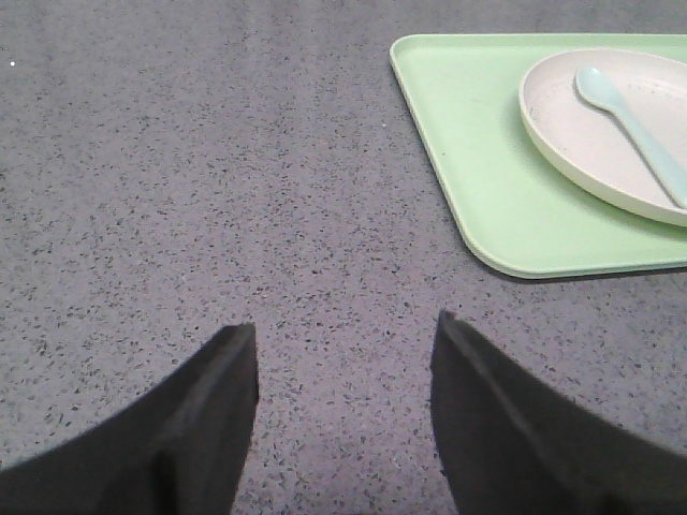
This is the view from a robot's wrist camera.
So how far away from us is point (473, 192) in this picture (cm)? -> 34.4 cm.
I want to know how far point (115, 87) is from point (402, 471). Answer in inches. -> 13.1 in.
